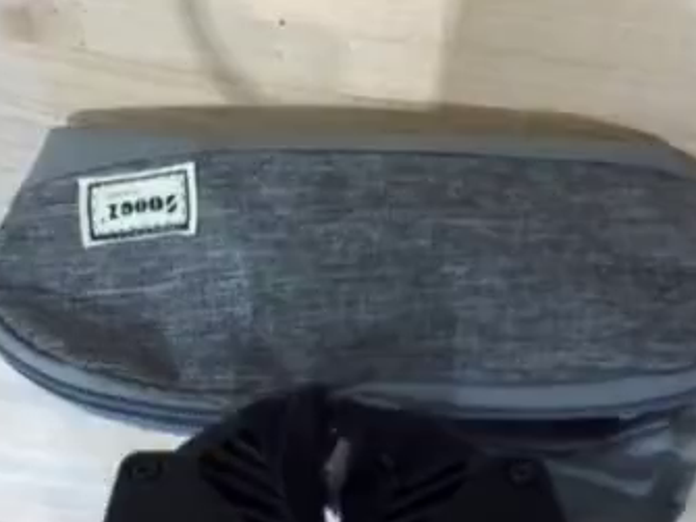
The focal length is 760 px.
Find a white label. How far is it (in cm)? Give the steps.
Location: (134, 209)
Edge pixels: (134, 172), (142, 238)
Span in the image = sqrt((142 - 134)^2 + (238 - 172)^2) = 66 px
Real span: about 2.0 cm
Depth = focal length * real span / span in the image = 760 * 2.0 / 66 = 23.0 cm
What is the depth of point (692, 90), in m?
0.223
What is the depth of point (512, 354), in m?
0.205
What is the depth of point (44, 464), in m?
0.363
